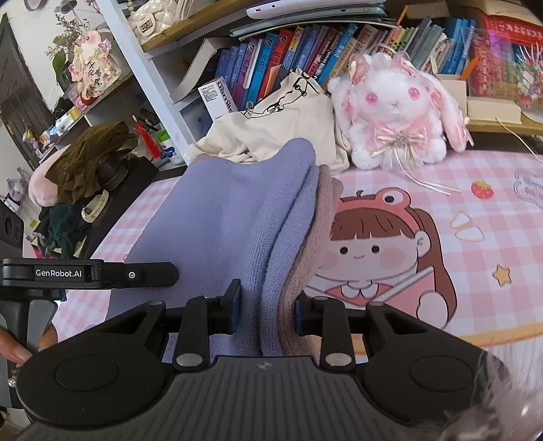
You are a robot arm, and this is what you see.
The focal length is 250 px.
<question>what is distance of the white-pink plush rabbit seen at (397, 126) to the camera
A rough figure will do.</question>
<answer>12 inches</answer>
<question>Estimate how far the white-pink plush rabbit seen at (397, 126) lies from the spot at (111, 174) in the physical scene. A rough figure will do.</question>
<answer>26 inches</answer>
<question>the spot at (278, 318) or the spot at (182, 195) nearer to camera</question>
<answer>The spot at (278, 318)</answer>
